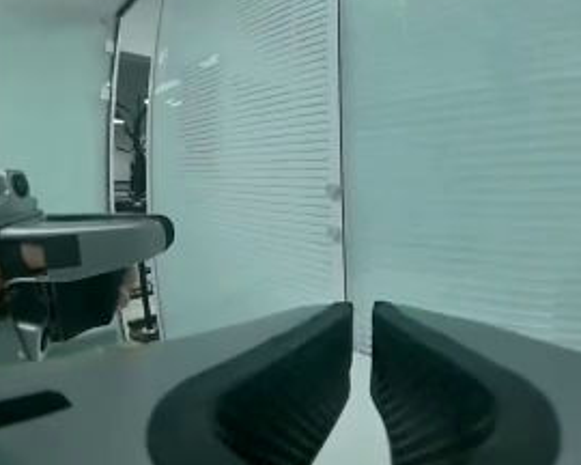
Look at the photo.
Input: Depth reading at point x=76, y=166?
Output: 202.7 cm.
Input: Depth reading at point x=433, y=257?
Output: 59.6 cm.
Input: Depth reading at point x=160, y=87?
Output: 132.3 cm.
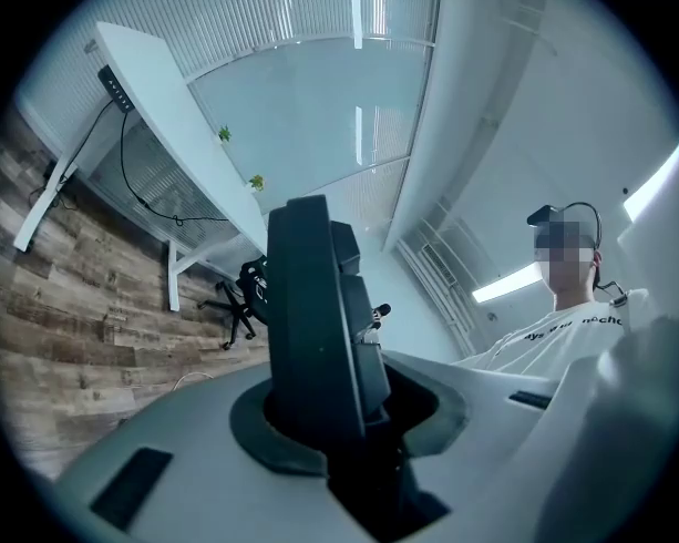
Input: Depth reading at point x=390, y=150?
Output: 128.9 cm.
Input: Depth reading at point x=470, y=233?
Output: 222.9 cm.
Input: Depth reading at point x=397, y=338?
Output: 302.0 cm.
